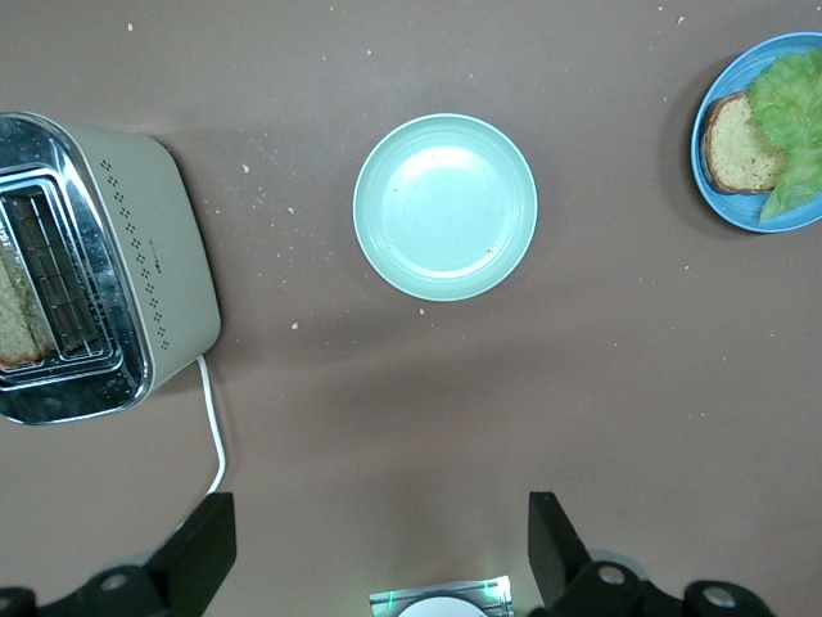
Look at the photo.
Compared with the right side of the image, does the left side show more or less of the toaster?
More

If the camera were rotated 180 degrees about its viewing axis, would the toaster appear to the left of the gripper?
No

